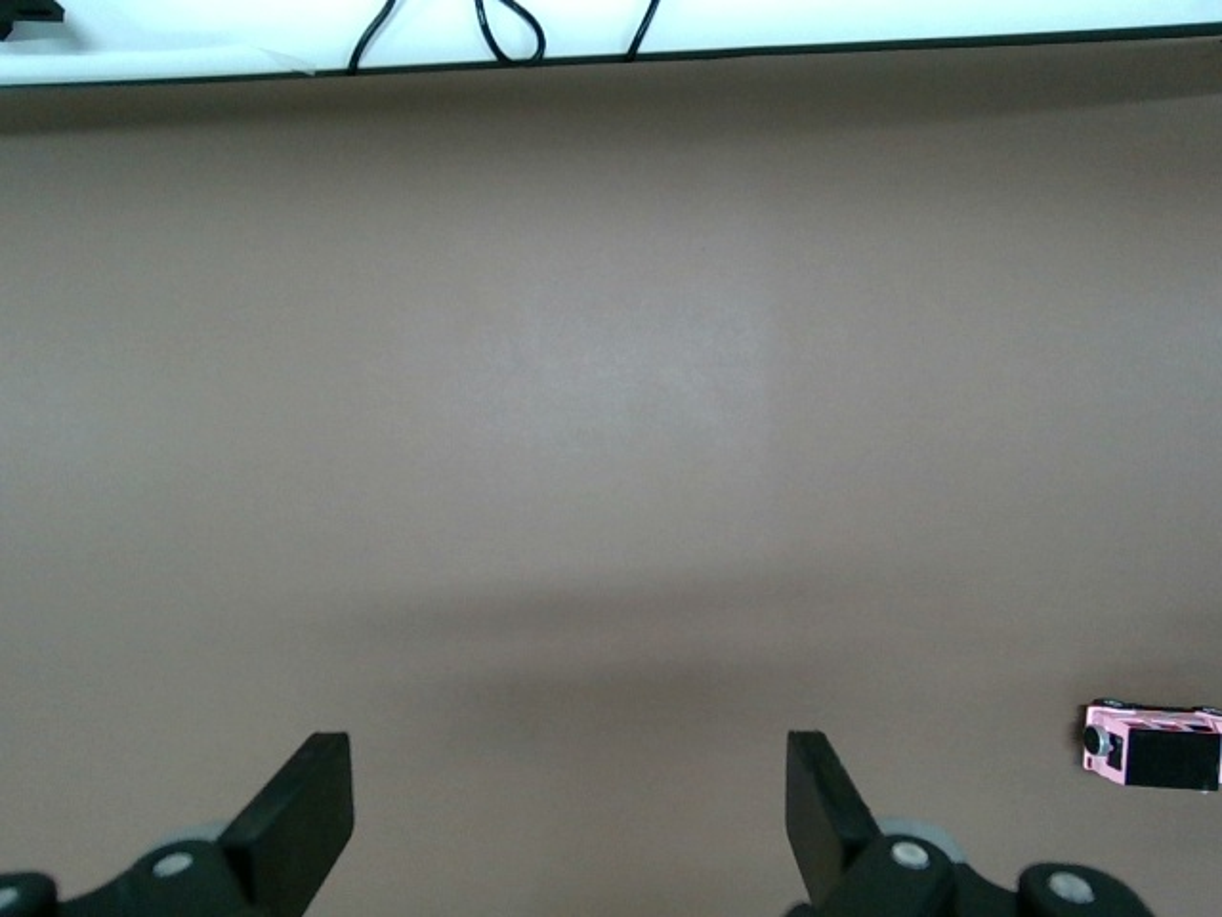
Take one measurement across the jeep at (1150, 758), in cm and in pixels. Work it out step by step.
Real size ≈ 5.6 cm
Edges: (1149, 786), (1154, 709)
Size in pixels = √((1154 - 1149)² + (786 - 709)²) = 77 px
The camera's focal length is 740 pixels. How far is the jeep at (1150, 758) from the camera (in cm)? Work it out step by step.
Distance from the camera = focal length · real size / size in pixels = 740 · 5.6 / 77 = 53.8 cm
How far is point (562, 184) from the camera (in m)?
0.583
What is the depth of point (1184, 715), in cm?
56.5
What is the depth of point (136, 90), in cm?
58.0
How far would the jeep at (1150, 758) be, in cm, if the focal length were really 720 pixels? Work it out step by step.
Distance from the camera = focal length · real size / size in pixels = 720 · 5.6 / 77 = 52.4 cm
